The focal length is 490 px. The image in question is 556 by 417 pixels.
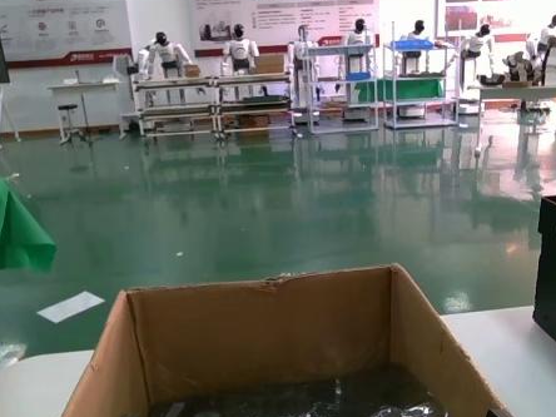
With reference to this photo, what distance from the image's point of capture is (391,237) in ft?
9.663

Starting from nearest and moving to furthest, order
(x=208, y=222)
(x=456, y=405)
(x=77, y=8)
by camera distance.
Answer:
(x=456, y=405) → (x=208, y=222) → (x=77, y=8)

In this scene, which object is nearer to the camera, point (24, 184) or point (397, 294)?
point (397, 294)

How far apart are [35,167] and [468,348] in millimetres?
5137

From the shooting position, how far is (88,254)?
2.897 meters

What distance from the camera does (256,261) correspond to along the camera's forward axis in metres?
2.730

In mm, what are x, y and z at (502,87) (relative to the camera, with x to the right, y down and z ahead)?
(1990, -1074, 4279)

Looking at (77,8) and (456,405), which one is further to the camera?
(77,8)

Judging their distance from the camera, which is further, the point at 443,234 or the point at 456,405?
the point at 443,234

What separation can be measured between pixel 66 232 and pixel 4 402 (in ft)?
9.650

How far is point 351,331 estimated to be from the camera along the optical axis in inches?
17.53

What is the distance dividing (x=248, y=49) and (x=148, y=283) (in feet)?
14.555

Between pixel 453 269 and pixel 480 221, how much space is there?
29.91 inches

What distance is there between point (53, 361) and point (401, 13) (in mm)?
6807

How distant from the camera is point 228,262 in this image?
107.23 inches

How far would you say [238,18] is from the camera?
6.257 metres

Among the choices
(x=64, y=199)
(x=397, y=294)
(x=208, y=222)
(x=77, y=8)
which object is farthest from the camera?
(x=77, y=8)

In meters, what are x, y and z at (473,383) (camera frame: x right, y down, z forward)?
(0.116, 0.104, 0.283)

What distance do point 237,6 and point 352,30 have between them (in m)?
1.525

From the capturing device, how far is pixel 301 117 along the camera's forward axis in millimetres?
6511

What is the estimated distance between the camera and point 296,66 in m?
6.299

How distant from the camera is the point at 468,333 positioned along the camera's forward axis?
599 millimetres

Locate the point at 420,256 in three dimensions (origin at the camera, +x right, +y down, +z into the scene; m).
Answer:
(0.784, 0.263, 2.678)
